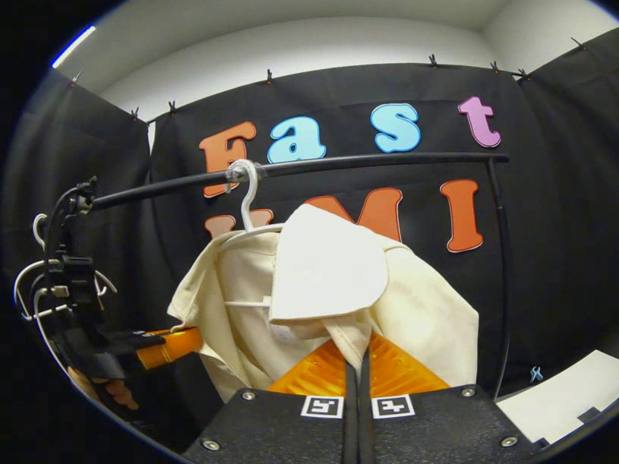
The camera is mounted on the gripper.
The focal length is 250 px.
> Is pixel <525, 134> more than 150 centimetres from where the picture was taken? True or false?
False
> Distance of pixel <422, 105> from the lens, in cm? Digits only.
82.3
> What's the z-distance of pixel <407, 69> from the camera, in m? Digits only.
0.839
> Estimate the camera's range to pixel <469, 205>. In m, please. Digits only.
0.790
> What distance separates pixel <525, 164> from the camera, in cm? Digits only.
71.6
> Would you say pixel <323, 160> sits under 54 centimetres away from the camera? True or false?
True
